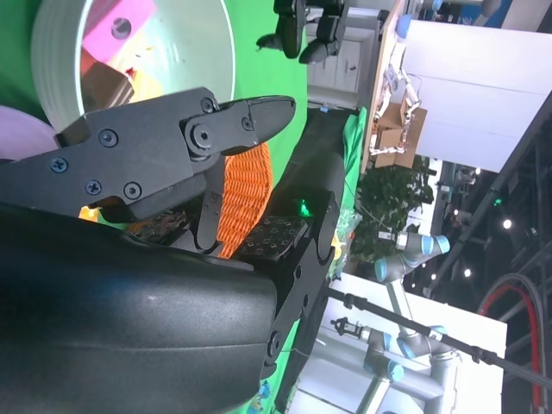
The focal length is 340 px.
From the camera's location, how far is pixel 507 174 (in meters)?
5.713

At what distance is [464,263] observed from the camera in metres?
6.017

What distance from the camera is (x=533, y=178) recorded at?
516.6 cm

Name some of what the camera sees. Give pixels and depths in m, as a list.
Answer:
- bowl (52,53): 0.222 m

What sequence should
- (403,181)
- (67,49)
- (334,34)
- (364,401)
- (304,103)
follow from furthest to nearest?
(403,181) > (364,401) > (304,103) > (334,34) > (67,49)

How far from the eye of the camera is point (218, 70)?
1.259 feet

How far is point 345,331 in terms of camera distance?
1532 mm

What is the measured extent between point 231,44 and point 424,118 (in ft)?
7.968

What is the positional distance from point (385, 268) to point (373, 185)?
3.285 m

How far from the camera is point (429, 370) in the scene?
1.637 m

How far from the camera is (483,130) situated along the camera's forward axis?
8.319 ft

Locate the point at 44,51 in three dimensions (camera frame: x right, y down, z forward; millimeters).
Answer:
(-164, -107, 230)

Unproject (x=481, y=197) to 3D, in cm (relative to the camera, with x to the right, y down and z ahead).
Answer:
(364.2, -14.6, 602.3)

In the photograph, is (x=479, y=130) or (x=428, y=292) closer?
(x=479, y=130)

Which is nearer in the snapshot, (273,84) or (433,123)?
(273,84)

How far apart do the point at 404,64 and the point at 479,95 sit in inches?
22.71

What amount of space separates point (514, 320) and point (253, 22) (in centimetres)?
621.3

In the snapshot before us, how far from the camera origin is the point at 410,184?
470.7 cm
